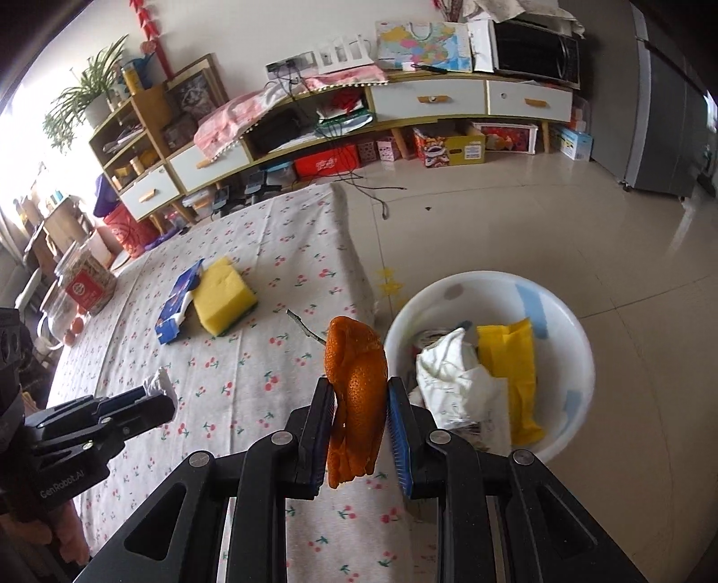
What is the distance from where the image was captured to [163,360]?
267 millimetres

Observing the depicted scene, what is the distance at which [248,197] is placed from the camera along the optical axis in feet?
3.420

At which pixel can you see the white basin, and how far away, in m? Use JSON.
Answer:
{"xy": [579, 341], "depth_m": 0.187}

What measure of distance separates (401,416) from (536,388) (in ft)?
0.782

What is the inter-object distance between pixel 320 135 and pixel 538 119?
984mm

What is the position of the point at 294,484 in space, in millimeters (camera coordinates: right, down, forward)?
(-18, 46, 64)

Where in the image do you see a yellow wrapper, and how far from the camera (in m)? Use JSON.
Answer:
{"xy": [510, 368], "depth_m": 0.226}

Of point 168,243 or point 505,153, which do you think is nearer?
point 168,243

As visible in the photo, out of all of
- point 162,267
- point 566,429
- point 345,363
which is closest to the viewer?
point 345,363

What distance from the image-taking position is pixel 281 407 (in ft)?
0.677

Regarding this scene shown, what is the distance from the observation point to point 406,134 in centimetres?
98.6

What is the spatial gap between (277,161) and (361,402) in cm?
124.5

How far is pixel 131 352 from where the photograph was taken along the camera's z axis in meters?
0.292

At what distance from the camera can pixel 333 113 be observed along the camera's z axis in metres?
0.898

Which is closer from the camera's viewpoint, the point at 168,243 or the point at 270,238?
the point at 270,238

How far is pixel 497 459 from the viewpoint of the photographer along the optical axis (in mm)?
71

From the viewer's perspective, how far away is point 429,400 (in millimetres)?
182

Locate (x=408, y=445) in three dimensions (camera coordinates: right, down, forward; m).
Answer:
(0.014, 0.039, 0.075)

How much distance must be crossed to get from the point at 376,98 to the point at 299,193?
0.765 m
